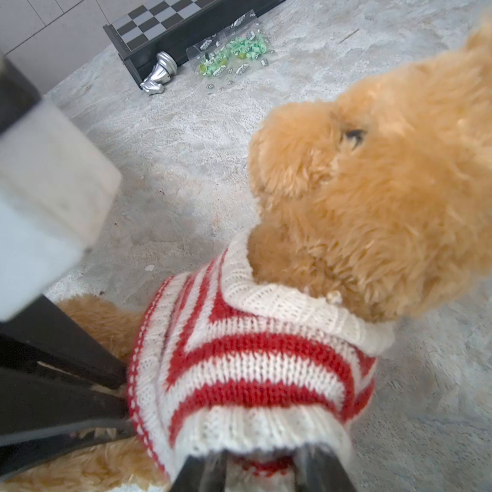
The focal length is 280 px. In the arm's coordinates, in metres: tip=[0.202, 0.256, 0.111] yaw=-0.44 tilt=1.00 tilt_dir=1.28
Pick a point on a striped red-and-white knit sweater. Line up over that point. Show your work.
Striped red-and-white knit sweater: pixel (252, 364)
Spot straight below the gripper: (252, 422)
Gap right in the image ≈ 0.006 m
Gap up in the image ≈ 0.013 m
Image right, in the arm's axes = (cos(yaw), sin(yaw)) = (cos(-0.44), sin(-0.44)) = (0.905, -0.426)
Image up, in the arm's axes = (-sin(yaw), cos(yaw)) = (0.426, 0.905)
Move = gap right · image right + gap up · image up = 0.006 · (0.905, -0.426) + 0.013 · (0.426, 0.905) = (0.011, 0.009) m
New position = tip + move = (0.202, 0.256) + (0.011, 0.009) = (0.213, 0.265) m
Length of the move = √(0.011² + 0.009²) = 0.014 m
Lined up before moving (within 0.02 m)? 0.014 < 0.02, so yes
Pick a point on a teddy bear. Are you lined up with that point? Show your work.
Teddy bear: pixel (406, 178)
Spot straight below the gripper: (252, 422)
Gap right in the image ≈ 0.058 m
Gap up in the image ≈ 0.063 m
Image right, in the arm's axes = (cos(yaw), sin(yaw)) = (cos(-0.44), sin(-0.44)) = (0.905, -0.426)
Image up, in the arm's axes = (-sin(yaw), cos(yaw)) = (0.426, 0.905)
Move = gap right · image right + gap up · image up = 0.058 · (0.905, -0.426) + 0.063 · (0.426, 0.905) = (0.079, 0.032) m
New position = tip + move = (0.202, 0.256) + (0.079, 0.032) = (0.281, 0.288) m
Length of the move = √(0.079² + 0.032²) = 0.085 m
Lined up (within 0.02 m)? 0.085 ≥ 0.02, so no
